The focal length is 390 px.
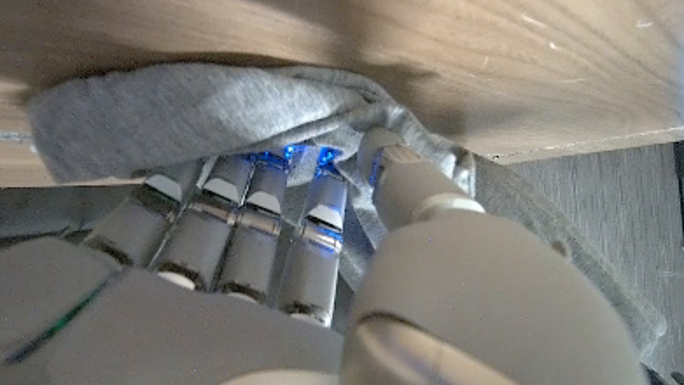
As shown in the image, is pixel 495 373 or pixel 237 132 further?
pixel 237 132

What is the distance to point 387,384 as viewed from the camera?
0.051 metres

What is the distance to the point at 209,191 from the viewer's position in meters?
0.107

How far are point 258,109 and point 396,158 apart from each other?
0.039m

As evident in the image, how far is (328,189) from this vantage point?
0.431 ft

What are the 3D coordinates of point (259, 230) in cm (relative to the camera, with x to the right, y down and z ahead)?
(-2.4, 1.0, 10.9)

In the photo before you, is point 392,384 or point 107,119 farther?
point 107,119

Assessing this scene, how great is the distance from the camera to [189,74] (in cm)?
9.3

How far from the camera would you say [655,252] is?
1686 mm

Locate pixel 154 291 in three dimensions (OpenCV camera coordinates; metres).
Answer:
(-0.033, 0.016, 0.063)

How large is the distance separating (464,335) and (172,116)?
0.082 metres

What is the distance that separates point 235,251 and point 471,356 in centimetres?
6.8

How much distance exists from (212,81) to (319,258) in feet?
0.177

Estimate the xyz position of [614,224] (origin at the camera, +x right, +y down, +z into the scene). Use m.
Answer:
(1.014, 0.116, 1.693)

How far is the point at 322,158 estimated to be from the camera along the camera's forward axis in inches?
5.20

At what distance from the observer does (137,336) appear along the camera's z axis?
0.056 metres

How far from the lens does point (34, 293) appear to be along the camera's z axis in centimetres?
5.5

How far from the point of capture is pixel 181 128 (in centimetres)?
9.7

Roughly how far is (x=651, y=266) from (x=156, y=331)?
2.005 m
